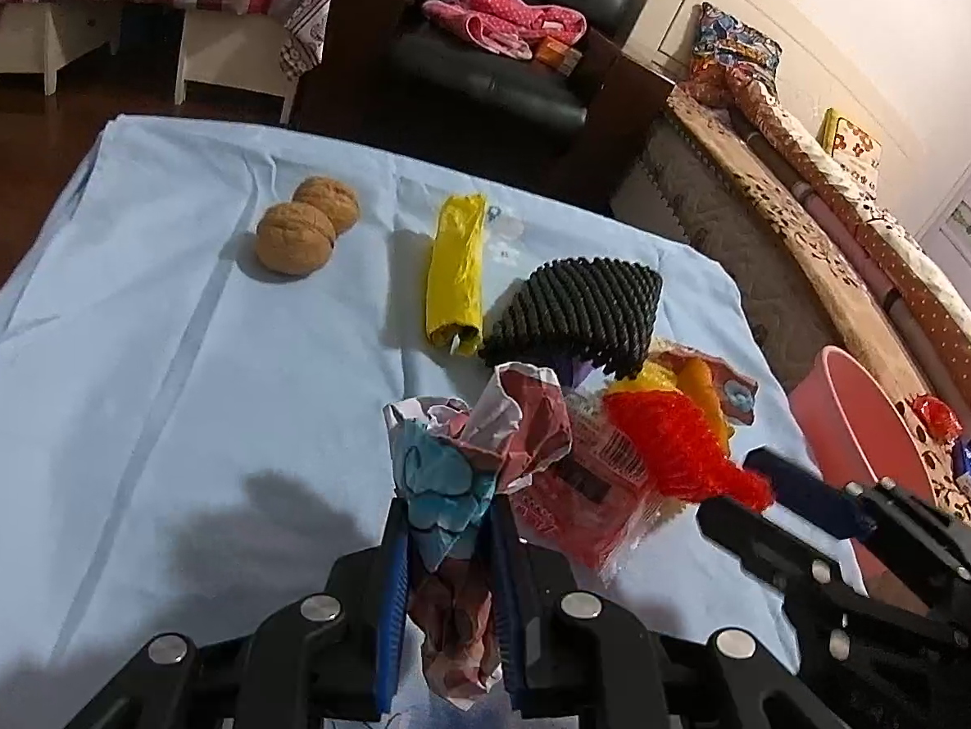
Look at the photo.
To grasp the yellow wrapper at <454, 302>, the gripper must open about 2.5 centimeters.
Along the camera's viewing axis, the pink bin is 31.5 centimeters out.
